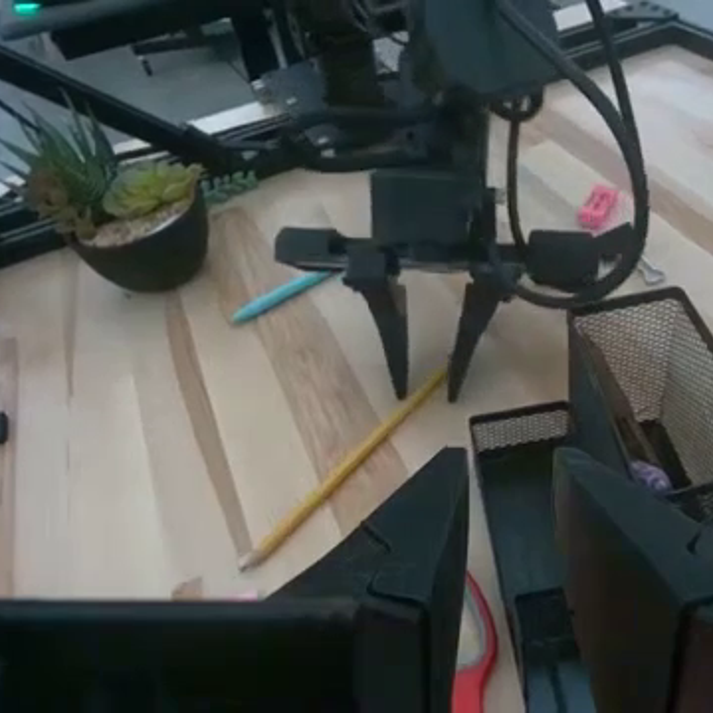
1. Which way is the teal pen from the fingertips, left or right, and how far? Report lengths in m. Leave out the unit. Positive means left.
0.143
2. Tell me whether the yellow pencil is left or right of the end effector.
left
3. How far is the red-handled scissors from the tool's pointing line, up or down, in the wrist camera image? Report lengths in m. Leave out the unit. Use signs: + is down.
0.166
4. Project the fingertip-to-red-handled scissors vector onto the approach axis: how long is it? Report lengths in m. Leave out the unit.
0.125
5. how far is the teal pen in front of gripper along the direction its pointing
Report lengths in m. Leave out the unit.
0.358
6. Tell me the along-axis distance from the gripper's tips to the yellow pencil. Report lengths in m. Leave out the unit.
0.227
